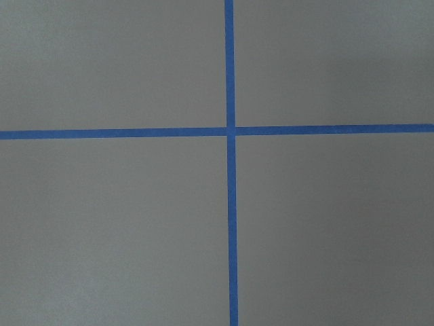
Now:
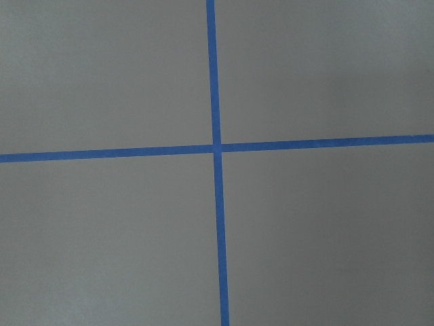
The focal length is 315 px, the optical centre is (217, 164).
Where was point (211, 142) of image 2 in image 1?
[225, 125]
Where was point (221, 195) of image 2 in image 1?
[233, 180]
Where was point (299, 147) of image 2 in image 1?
[316, 133]
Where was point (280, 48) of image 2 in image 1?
[300, 28]
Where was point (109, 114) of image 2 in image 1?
[120, 92]
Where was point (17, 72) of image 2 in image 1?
[25, 45]
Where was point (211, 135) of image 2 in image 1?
[225, 117]
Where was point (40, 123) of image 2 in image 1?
[48, 99]
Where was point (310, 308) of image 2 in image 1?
[320, 298]
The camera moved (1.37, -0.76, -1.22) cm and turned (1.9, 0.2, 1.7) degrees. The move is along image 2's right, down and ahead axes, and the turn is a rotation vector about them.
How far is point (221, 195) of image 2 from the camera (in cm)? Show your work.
Same point in image 1: (233, 180)
Lens distortion: small
Without the rotation = (233, 180) rotated by (-1.9, -0.2, -1.7) degrees = (233, 190)
Disparity in x = 233 - 221 = 12 px
Pixels from centre = 233 - 217 = 16 px
Depth = (focal length × move right - pixels from centre × move ahead) / disparity = (315 × 1.37 - 16 × (-1.22)) / 12 = (431.55 - (-19.52)) / 12 = 451.07 / 12 = 37.6 cm
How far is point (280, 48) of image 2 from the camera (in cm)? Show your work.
Same point in image 1: (300, 28)
Lens distortion: small
Without the rotation = (300, 28) rotated by (-1.9, -0.2, -1.7) degrees = (294, 38)
Disparity in x = 294 - 280 = 14 px
Pixels from centre = 294 - 217 = 77 px
Depth = (focal length × move right - pixels from centre × move ahead) / disparity = (315 × 1.37 - 77 × (-1.22)) / 14 = (431.55 - (-93.94)) / 14 = 525.49 / 14 = 37.5 cm
